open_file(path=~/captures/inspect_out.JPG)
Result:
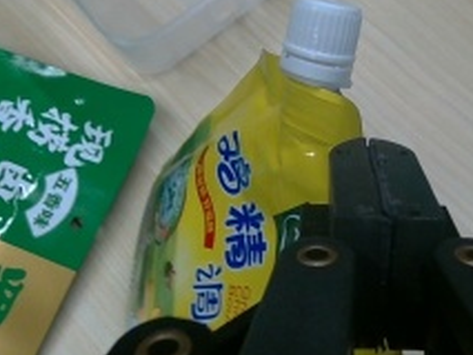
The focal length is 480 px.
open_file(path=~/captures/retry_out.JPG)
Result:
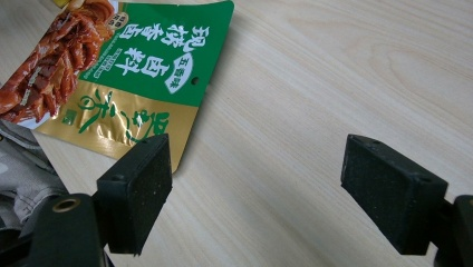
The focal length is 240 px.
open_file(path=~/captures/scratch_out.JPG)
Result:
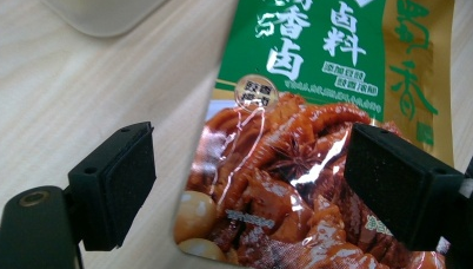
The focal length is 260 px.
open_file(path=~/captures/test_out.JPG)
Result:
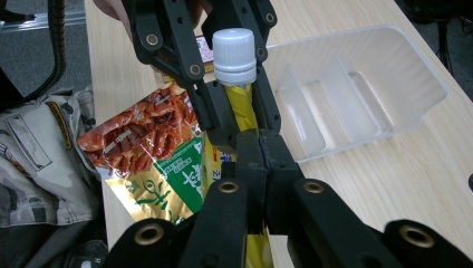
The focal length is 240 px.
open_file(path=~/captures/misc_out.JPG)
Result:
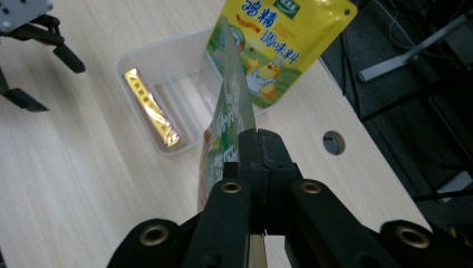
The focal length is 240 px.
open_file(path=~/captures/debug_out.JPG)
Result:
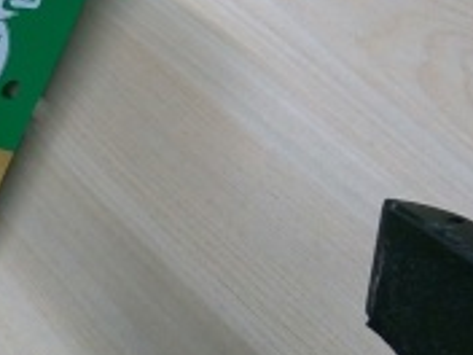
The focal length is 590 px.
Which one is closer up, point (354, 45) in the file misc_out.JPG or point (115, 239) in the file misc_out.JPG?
Point (115, 239) in the file misc_out.JPG is closest.

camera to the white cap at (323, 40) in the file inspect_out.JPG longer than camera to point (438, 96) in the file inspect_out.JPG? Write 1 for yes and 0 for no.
0

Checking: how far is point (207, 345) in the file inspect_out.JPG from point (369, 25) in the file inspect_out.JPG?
The distance is about 30.4 cm.

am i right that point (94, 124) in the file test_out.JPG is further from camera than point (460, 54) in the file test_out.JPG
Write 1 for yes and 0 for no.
0

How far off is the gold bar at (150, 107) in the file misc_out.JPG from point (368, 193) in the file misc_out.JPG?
Somewhere around 40.9 cm.

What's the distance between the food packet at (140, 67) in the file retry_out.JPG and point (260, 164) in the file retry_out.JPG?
They're about 14.2 cm apart.

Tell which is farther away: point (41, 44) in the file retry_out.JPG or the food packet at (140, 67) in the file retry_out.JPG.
I think point (41, 44) in the file retry_out.JPG.

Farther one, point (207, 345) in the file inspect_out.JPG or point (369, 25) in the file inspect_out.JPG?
Point (369, 25) in the file inspect_out.JPG sits farther back.

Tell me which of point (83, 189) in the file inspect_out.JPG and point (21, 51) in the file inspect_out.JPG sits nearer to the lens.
Should be point (83, 189) in the file inspect_out.JPG.

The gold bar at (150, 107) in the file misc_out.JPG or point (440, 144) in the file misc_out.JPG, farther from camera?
point (440, 144) in the file misc_out.JPG

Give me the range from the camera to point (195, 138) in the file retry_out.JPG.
Close to 19.4 cm.

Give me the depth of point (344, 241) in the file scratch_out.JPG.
13.6 cm or so.

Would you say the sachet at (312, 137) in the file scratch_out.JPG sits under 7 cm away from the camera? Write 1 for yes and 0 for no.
0

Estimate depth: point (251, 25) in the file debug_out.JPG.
Estimated at 22.2 cm.

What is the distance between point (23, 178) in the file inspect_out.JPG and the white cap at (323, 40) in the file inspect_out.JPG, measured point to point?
I'd say 22.1 cm.

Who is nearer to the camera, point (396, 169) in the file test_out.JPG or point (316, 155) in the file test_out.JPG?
Should be point (316, 155) in the file test_out.JPG.

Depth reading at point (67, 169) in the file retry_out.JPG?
About 20.8 cm from the camera.

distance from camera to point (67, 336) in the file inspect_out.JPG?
About 27.4 cm from the camera.

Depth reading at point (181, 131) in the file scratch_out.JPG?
14.3 cm from the camera.

